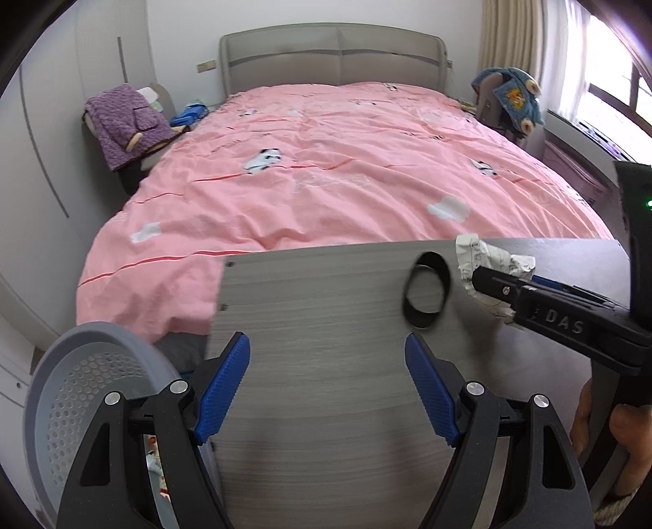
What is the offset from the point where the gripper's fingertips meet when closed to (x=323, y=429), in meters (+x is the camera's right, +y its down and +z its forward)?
(-0.002, 0.063, 0.010)

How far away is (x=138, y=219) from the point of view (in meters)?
0.41

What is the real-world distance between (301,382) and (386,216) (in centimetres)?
30.9

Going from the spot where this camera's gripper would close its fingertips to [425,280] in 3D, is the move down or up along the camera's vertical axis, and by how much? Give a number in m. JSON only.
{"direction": "up", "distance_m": 0.032}

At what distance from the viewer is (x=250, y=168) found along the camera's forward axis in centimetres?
50.0

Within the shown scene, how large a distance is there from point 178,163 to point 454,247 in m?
0.73

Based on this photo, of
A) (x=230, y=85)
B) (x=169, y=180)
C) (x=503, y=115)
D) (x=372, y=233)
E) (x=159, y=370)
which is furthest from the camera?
(x=230, y=85)

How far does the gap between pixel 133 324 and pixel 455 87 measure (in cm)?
262.4

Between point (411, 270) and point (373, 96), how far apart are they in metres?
1.47

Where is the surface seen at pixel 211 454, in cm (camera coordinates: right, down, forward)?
(-7.6, 11.6, 12.1)

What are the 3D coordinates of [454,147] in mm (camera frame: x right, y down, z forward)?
(372, -381, 592)

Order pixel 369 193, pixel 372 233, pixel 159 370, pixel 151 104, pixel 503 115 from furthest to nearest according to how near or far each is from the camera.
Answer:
pixel 503 115 → pixel 151 104 → pixel 369 193 → pixel 372 233 → pixel 159 370

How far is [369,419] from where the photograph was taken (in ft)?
0.47

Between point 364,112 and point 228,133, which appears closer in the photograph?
point 228,133

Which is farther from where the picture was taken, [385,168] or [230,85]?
[230,85]

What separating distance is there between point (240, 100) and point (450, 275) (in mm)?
1668

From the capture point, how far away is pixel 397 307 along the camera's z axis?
0.644 feet

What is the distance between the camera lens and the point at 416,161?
1.631ft

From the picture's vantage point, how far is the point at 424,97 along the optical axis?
125.5 centimetres

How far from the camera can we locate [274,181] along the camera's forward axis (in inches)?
18.11

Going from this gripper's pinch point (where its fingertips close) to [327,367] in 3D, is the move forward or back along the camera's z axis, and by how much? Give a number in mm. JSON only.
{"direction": "forward", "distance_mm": 37}

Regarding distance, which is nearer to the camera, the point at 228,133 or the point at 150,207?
the point at 150,207

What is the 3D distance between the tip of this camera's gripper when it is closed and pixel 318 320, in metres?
0.06

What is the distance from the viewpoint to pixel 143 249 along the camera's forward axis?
1.140 ft

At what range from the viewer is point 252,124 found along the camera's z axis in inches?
29.98

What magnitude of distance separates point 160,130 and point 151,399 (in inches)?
58.61

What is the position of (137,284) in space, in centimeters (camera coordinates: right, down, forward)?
(-30.3, 1.0, 31.8)
